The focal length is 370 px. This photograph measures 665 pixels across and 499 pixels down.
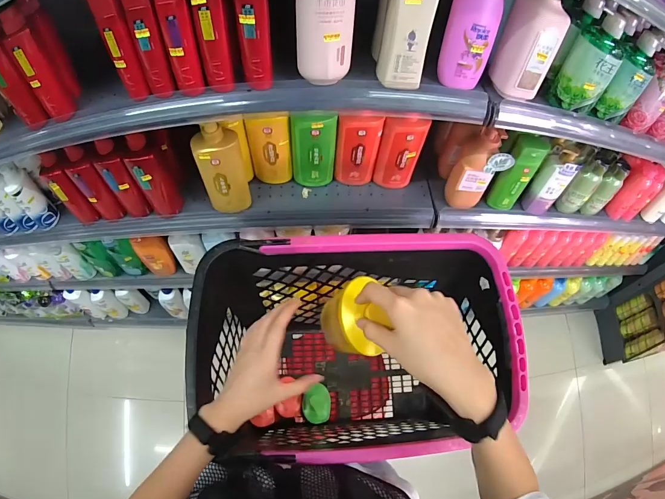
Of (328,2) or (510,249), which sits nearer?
(328,2)

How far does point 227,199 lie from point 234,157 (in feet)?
0.346

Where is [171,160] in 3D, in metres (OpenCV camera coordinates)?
(-0.338, -0.196, 0.722)

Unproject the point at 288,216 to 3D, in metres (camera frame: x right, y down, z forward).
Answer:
(-0.099, -0.074, 0.829)

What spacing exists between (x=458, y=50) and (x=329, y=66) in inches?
7.45

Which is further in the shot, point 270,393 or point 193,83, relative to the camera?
point 193,83

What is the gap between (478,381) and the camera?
29.3cm

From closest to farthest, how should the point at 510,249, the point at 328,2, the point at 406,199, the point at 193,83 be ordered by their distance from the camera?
the point at 328,2
the point at 193,83
the point at 406,199
the point at 510,249

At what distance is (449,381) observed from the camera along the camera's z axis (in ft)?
0.962

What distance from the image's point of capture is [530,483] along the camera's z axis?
0.963 ft

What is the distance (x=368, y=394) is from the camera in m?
0.937

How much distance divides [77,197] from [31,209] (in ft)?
0.539

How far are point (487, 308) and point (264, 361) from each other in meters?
0.480

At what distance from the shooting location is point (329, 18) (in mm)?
394

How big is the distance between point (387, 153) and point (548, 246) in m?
0.665

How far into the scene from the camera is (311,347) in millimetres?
982

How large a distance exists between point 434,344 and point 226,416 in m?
0.251

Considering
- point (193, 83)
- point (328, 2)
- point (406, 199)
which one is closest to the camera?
point (328, 2)

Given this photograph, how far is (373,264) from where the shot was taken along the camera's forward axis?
2.265ft

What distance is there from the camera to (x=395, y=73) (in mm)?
474

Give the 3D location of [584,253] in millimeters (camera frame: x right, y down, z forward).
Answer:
(877, -8, 1071)

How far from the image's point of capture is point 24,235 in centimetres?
73.8
